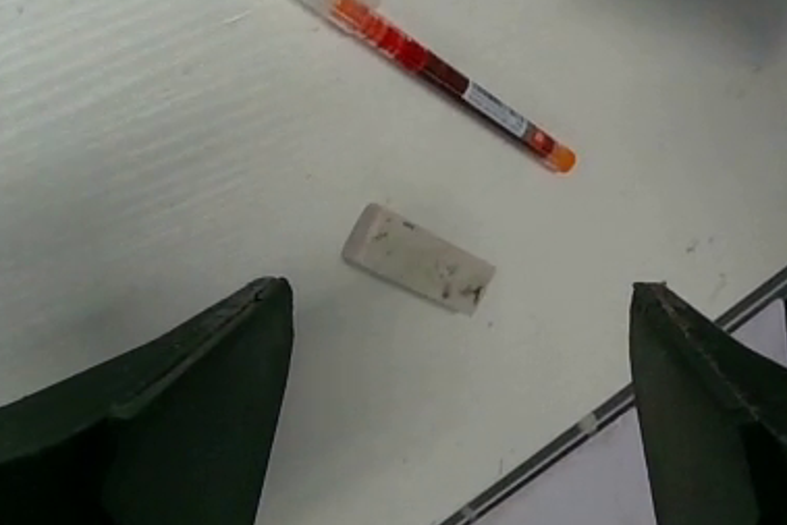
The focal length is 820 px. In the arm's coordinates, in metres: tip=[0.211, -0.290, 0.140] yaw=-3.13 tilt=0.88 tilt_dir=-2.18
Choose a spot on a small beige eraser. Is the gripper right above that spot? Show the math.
Small beige eraser: pixel (393, 250)
Where the gripper would land: (235, 191)
Offset right in the picture ≈ 0.049 m
Offset up in the picture ≈ -0.024 m
Picture right, in the arm's axes = (cos(yaw), sin(yaw)) = (cos(-3.13), sin(-3.13)) = (-1.000, -0.012)
Picture up, in the arm's axes = (-sin(yaw), cos(yaw)) = (0.012, -1.000)
Move = offset right × picture right + offset up × picture up = 0.049 × (-1.000, -0.012) + (-0.024) × (0.012, -1.000) = (-0.049, 0.023) m
Goal = tip + move = (0.211, -0.290) + (-0.049, 0.023) = (0.162, -0.267) m
Distance to move = √((-0.049)² + 0.023²) = 0.054 m
Lined up (within 0.02 m)? 0.054 ≥ 0.02, so no
